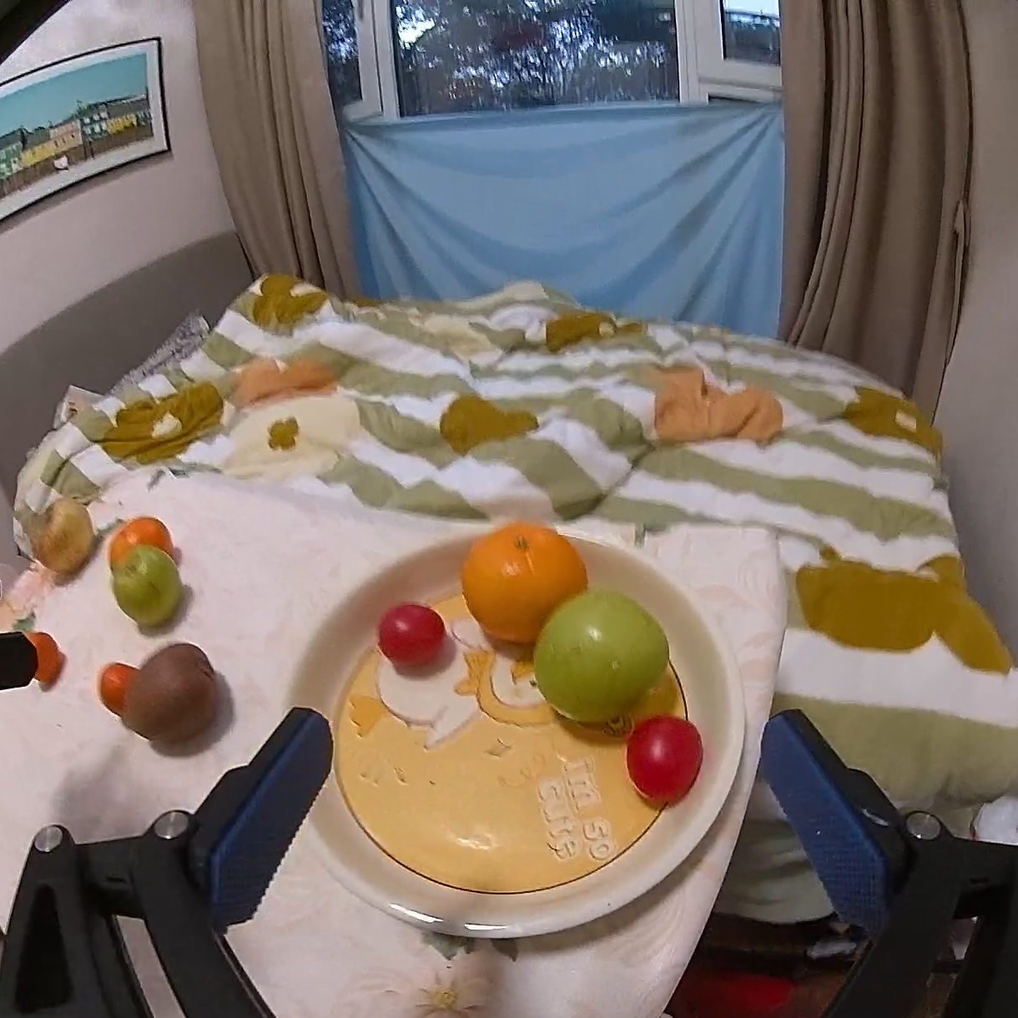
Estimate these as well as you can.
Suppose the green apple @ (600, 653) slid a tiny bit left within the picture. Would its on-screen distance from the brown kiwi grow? No.
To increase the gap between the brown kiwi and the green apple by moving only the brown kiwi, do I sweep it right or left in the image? Left.
